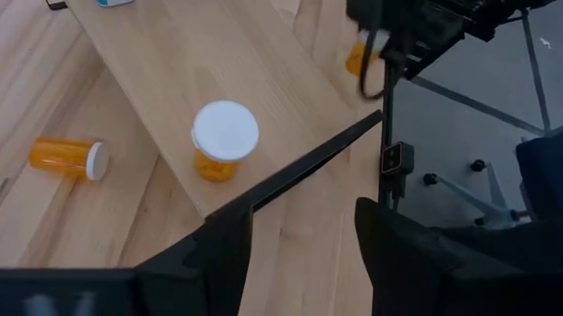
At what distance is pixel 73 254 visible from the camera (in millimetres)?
330

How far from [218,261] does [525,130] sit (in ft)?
8.249

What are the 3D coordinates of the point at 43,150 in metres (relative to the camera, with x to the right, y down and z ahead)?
(-0.264, -0.009, 0.328)

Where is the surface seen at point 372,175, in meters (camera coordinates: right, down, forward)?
(0.149, 0.028, 0.493)

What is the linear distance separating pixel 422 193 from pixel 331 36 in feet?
3.959

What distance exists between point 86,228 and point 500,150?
215.8 centimetres

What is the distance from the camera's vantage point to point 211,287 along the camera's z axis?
6.0 cm

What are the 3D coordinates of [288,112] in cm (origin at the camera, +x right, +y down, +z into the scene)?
(0.8, -4.7, 31.0)

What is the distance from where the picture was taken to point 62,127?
37.4 centimetres

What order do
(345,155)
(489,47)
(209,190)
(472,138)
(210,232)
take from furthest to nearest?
1. (489,47)
2. (472,138)
3. (345,155)
4. (209,190)
5. (210,232)

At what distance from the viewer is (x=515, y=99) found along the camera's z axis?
2055 mm

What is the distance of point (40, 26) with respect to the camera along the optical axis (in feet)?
1.352

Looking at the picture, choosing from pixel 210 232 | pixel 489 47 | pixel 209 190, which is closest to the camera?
pixel 210 232

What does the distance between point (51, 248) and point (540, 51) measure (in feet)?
10.673

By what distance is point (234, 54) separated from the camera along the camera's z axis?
0.315 metres

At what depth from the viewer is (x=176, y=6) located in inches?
12.37

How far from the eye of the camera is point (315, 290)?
39.7cm

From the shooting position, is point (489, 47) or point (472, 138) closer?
point (472, 138)

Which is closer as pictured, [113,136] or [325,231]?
[113,136]

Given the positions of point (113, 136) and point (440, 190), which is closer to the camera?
point (113, 136)

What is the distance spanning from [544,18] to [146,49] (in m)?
3.545

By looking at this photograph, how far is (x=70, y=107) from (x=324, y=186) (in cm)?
36.3

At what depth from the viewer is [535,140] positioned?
1119 mm
